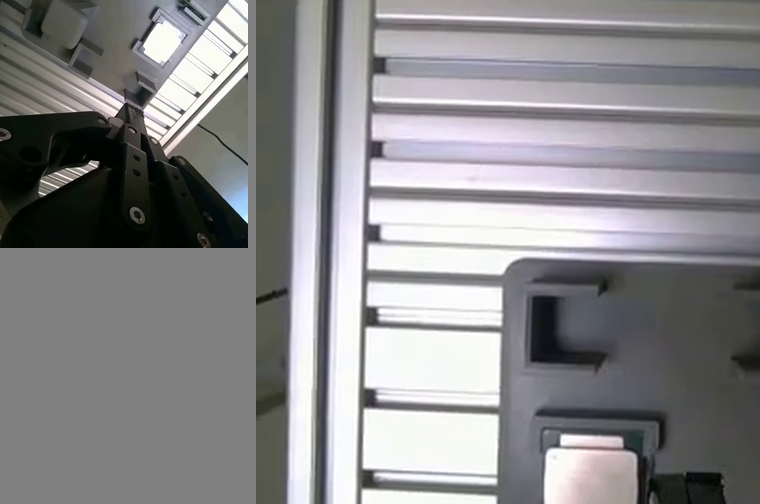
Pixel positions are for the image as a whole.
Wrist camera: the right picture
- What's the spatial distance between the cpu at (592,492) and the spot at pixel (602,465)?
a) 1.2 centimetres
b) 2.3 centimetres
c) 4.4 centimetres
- a
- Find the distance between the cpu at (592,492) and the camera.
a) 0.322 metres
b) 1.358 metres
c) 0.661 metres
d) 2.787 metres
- a
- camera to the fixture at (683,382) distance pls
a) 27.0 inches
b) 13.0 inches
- b
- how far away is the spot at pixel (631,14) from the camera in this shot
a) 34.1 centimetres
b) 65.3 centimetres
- a
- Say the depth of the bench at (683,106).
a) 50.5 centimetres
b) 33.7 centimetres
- b
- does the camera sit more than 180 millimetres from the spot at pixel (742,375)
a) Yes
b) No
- a
